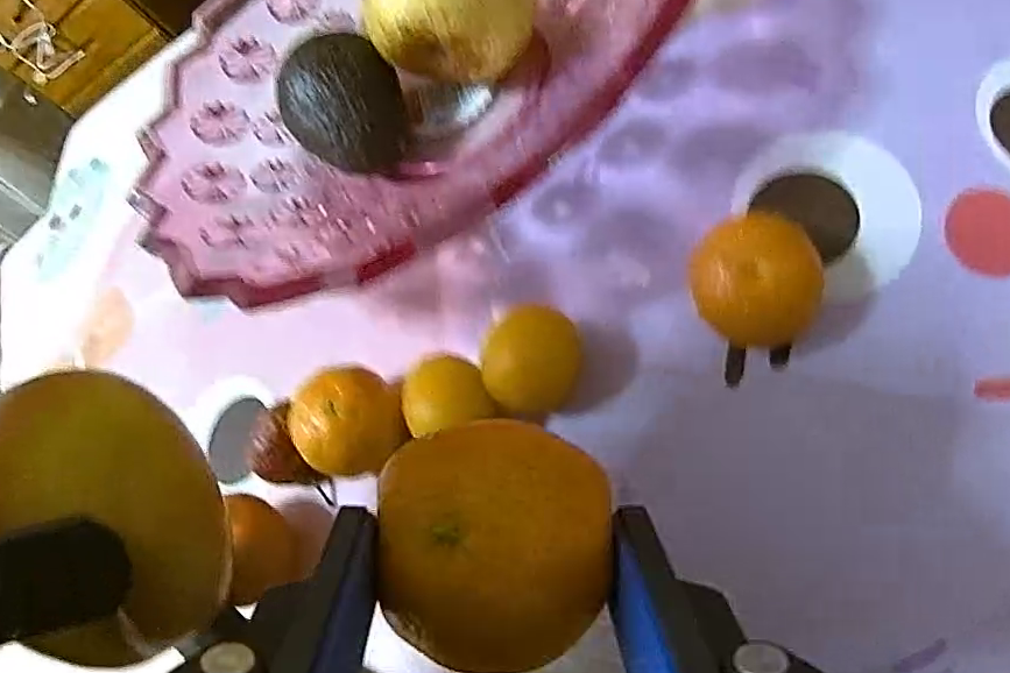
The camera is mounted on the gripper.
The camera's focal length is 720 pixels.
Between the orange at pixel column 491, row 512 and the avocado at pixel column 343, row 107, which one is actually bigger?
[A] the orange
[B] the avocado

[B]

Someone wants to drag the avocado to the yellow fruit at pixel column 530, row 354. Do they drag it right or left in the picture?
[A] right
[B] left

[A]

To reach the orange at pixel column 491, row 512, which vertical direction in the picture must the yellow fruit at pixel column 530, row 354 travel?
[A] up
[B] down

[B]

